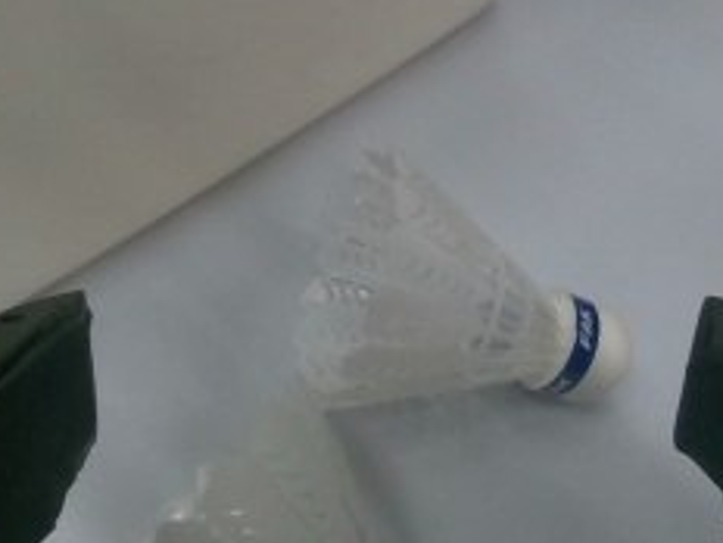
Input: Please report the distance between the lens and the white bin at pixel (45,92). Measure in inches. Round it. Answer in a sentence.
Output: Seen from the camera, the white bin at pixel (45,92) lies at a depth of 5 in.
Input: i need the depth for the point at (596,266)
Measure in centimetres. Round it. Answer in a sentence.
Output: The point at (596,266) appears at a camera distance of 20 cm.
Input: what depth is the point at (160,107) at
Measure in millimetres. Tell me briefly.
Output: The depth of the point at (160,107) is 152 mm.
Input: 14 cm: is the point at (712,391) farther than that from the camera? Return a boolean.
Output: False
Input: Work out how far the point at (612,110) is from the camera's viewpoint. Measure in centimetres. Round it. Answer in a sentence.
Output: The point at (612,110) lies at roughly 24 cm from the camera.
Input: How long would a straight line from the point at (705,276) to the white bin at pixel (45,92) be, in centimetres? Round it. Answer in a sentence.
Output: As the crow flies, the point at (705,276) to the white bin at pixel (45,92) is 18 cm.
